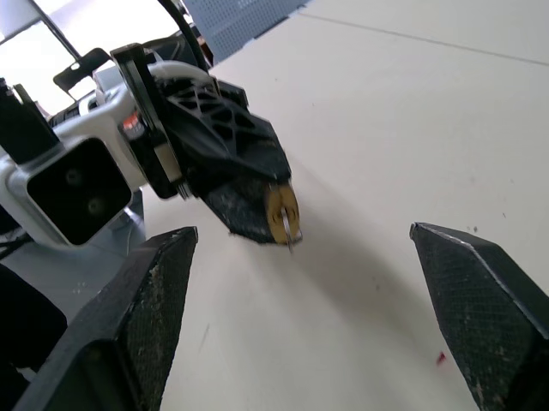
How much farther from the viewer is pixel (378, 259) than pixel (243, 211)?
The distance from the camera to pixel (378, 259) exceeds that to pixel (243, 211) by 76 mm.
Which has the lower depth value, pixel (163, 277) or pixel (159, 138)?
Between pixel (163, 277) and pixel (159, 138), the one that comes first in depth is pixel (163, 277).
Is distance camera to pixel (446, 234) smaller than 100 mm? (yes/no)
yes
Range to pixel (139, 295)?
Pixel (139, 295) is at a depth of 63 mm.
What's the camera's distance to pixel (178, 129)?
From where the picture was taken, pixel (178, 129) is about 133 mm away.
Q: distance between pixel (159, 138) and pixel (178, 129)?
A straight line from pixel (159, 138) to pixel (178, 129) would be 17 mm long.
Please estimate how far pixel (446, 234) lies from pixel (139, 295).
Measured point to point, pixel (446, 234) and pixel (139, 295) are 73 mm apart.
